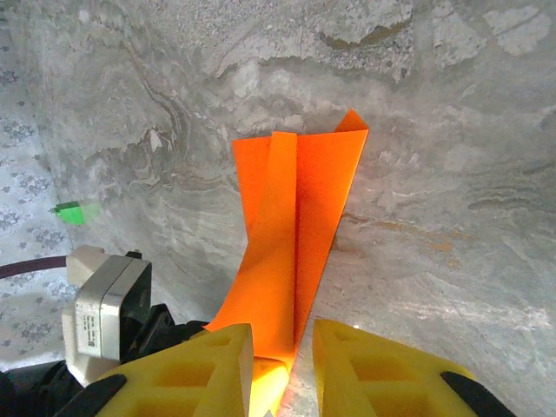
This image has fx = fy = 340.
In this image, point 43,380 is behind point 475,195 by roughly 0.107m.
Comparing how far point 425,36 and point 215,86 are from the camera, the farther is point 215,86.
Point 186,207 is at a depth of 0.270m.
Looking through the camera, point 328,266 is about 0.169m away.
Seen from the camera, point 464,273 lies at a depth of 0.120m.
